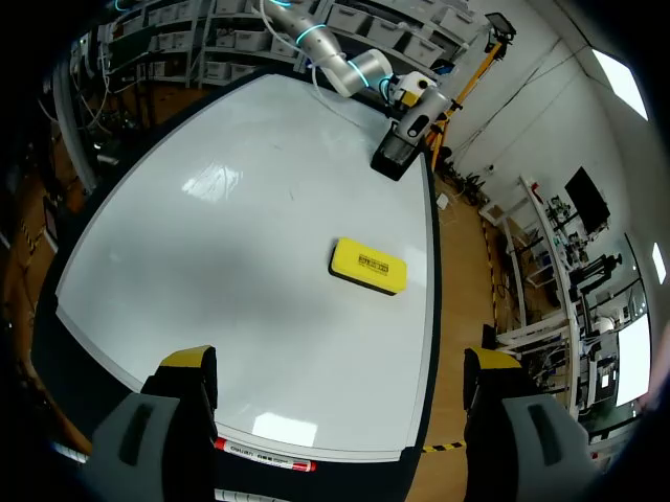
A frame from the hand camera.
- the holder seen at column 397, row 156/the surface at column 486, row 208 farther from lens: The surface at column 486, row 208.
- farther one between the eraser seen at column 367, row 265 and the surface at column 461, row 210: The surface at column 461, row 210.
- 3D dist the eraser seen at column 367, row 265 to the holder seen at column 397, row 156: 26 cm.
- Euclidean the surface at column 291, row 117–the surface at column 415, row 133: 29 cm.
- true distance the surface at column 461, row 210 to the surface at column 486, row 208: 47 cm.
